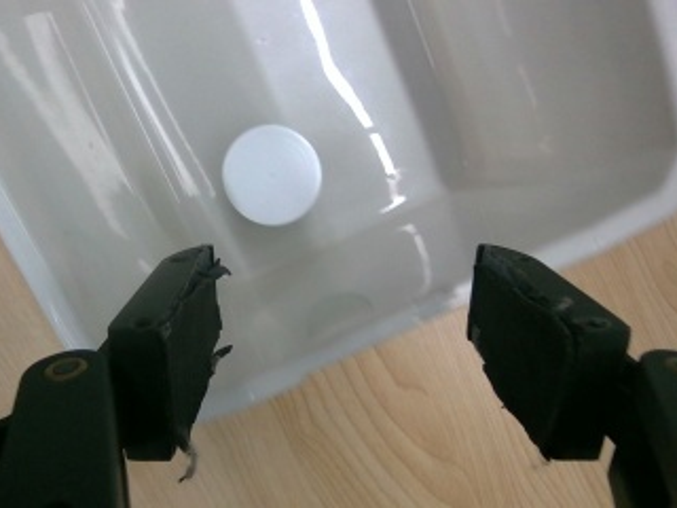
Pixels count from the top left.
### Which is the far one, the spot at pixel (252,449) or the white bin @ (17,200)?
spot at pixel (252,449)

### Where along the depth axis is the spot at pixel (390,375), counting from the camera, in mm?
262

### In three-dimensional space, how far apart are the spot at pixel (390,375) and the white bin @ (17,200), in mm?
203

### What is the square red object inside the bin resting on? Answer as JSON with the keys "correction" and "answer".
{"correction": "The object inside the bin is round and white, not square and red.", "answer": "It is resting on the bottom of the bin."}

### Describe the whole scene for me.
A wrist or gripper camera looks down at a shiny, pale plastic bin resting on a light wood-grain surface. A round white object is inside the bin. Two dark gripper fingers with worn, frayed edges reach in from the lower left and lower right.

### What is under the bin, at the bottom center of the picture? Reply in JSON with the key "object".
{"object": "a light surface with a wood-grain pattern"}

